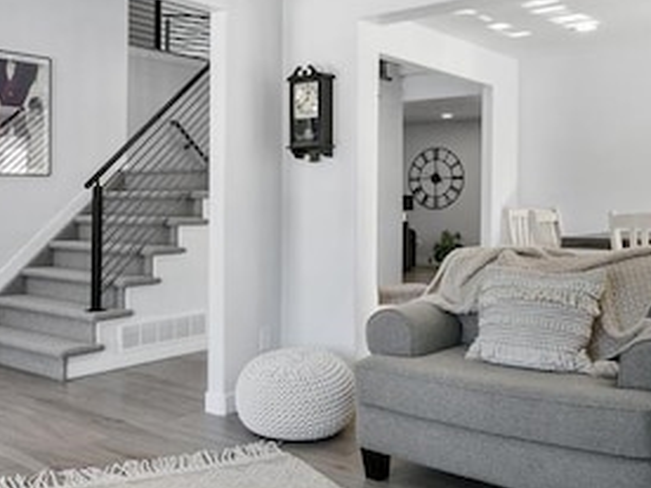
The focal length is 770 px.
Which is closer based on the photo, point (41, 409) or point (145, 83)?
point (41, 409)

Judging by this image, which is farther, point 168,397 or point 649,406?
point 168,397

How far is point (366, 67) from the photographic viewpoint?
4137mm

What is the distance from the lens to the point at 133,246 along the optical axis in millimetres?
5692

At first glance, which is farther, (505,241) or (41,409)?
(505,241)

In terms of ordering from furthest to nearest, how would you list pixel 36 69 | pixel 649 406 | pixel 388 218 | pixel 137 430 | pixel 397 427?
pixel 388 218 → pixel 36 69 → pixel 137 430 → pixel 397 427 → pixel 649 406

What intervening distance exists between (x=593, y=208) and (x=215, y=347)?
12.4 feet

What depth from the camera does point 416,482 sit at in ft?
10.1

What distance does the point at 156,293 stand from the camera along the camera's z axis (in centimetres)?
540

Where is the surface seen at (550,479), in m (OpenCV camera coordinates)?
(0.75, 0.78, 2.60)

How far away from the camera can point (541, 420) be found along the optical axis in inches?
102

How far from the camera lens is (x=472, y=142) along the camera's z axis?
11511 millimetres

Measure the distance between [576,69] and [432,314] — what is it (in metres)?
4.03

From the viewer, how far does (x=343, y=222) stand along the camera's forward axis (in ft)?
13.6

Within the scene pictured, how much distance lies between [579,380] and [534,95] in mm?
4516

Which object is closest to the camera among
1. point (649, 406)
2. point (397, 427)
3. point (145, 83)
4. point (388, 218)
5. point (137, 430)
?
point (649, 406)

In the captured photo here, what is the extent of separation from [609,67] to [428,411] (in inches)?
176

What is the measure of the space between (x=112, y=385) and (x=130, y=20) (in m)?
3.64

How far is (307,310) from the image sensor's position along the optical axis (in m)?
4.31

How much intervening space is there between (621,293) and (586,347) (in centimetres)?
29

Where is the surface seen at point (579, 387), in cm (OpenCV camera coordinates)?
(84, 48, 259)

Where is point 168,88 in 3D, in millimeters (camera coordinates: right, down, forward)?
(-1480, -1472, 7171)

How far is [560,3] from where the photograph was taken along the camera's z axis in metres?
5.08
